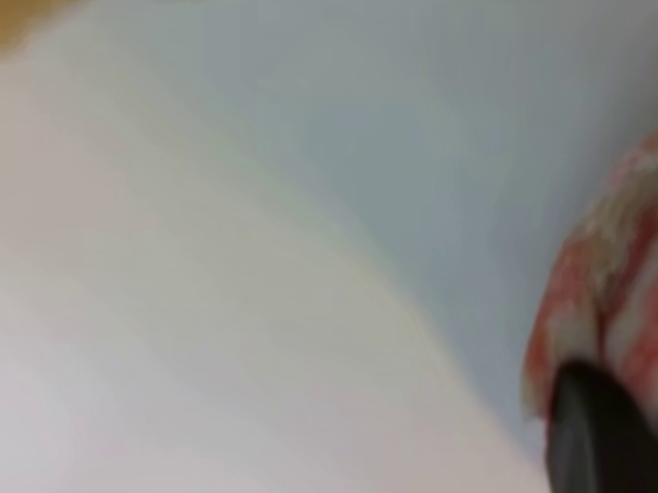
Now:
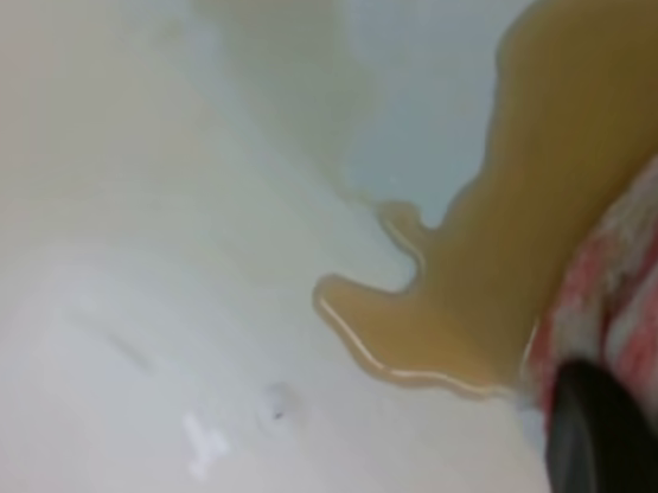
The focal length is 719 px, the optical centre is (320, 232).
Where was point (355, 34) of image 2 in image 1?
out of view
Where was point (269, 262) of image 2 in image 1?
out of view
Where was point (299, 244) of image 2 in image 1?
out of view
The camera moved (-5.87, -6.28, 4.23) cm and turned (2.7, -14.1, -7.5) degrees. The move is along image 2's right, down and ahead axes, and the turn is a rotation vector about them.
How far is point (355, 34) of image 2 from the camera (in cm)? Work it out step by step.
Match in image 1: out of view, so can't triangulate
Depth: about 13.9 cm
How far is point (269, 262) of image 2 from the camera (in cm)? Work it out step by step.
Match in image 1: out of view, so can't triangulate
Depth: about 15.1 cm
